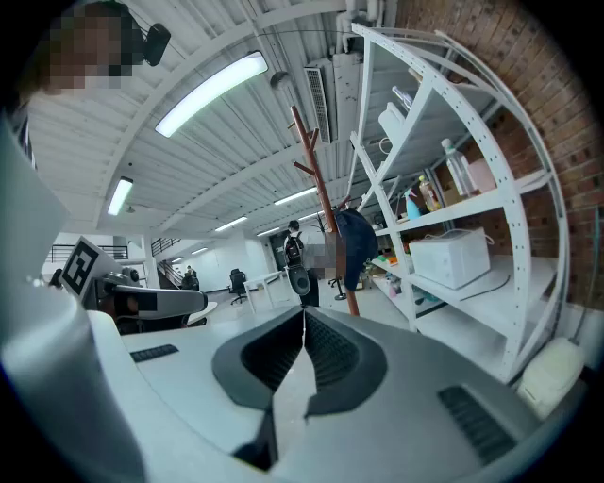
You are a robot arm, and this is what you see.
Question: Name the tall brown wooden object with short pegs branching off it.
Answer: A coat rack

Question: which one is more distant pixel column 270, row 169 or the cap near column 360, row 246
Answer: Pixel column 270, row 169

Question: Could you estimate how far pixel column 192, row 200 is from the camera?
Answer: Around 2.87m

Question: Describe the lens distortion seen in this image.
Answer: Strong fisheye distortion with dark corners

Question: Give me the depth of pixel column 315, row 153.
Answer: Around 2.68m

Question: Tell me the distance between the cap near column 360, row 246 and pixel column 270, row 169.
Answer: Around 2.88m

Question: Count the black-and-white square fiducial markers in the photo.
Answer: One

